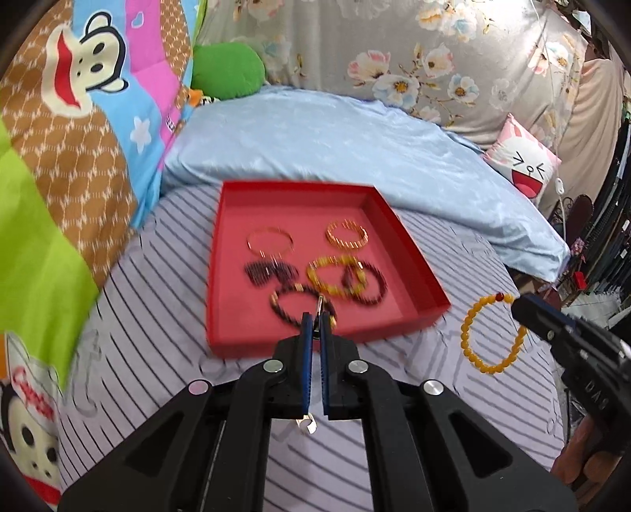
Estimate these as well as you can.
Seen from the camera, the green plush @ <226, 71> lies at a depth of 26 inches.
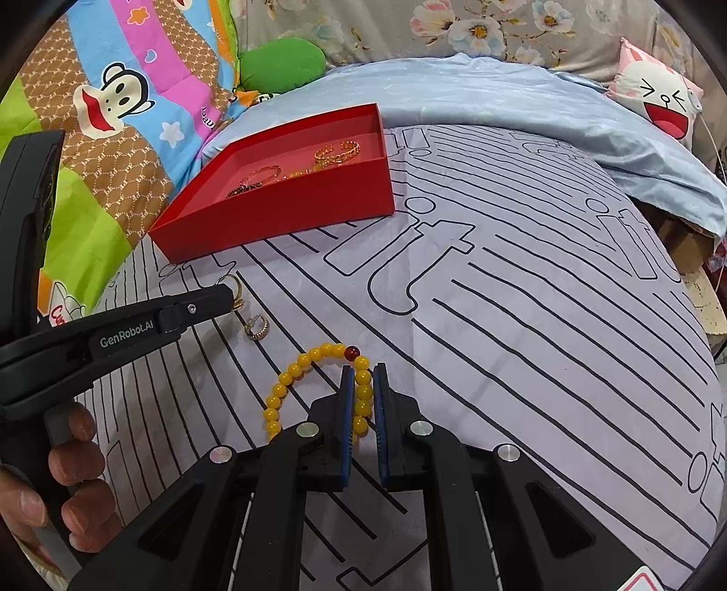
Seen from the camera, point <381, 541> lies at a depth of 4 inches.
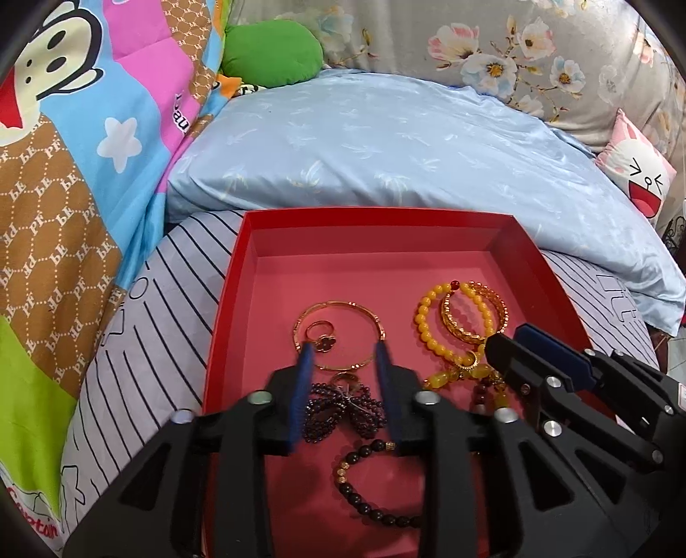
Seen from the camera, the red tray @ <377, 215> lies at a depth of 8 inches.
